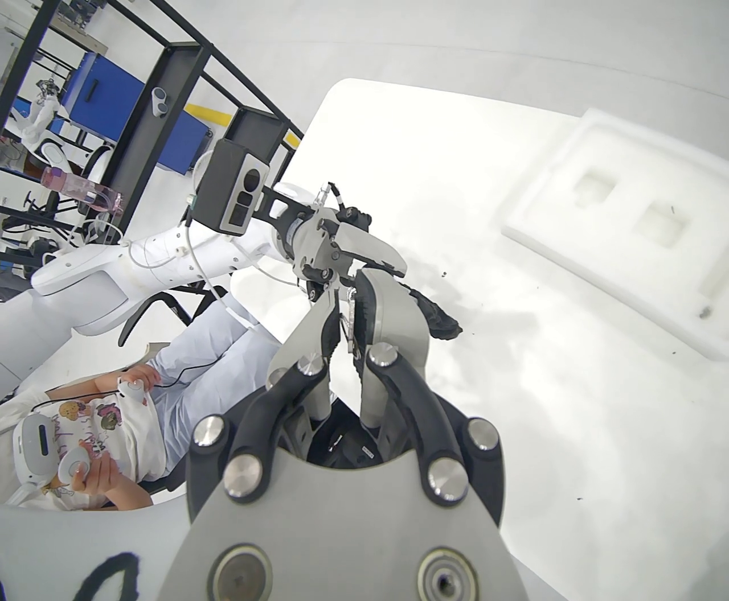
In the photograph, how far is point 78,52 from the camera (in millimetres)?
3860

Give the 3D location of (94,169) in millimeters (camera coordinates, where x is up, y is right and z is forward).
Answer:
(1214, -2567, 2533)

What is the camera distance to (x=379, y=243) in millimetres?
215

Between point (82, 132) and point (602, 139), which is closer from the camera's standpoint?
point (602, 139)

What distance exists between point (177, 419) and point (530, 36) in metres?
1.962

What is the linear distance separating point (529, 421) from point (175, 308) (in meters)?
1.082

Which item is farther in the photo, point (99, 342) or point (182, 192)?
point (99, 342)

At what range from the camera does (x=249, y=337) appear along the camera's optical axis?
2.480 ft

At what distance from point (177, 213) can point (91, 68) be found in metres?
0.985

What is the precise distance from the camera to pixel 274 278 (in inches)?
24.98

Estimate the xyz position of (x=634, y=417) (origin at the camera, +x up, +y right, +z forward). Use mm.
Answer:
(-162, 362, 311)

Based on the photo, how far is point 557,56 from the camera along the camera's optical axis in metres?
0.991

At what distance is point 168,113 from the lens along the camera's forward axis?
0.757 meters

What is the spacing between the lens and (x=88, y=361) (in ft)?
8.092

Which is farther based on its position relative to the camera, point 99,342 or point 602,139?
point 99,342

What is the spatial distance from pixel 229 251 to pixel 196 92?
297.3 cm

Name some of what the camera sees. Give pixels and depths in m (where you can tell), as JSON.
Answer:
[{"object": "key", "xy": [351, 325]}, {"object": "foam tray", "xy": [615, 169], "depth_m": 0.332}]

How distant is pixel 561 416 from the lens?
0.350 m
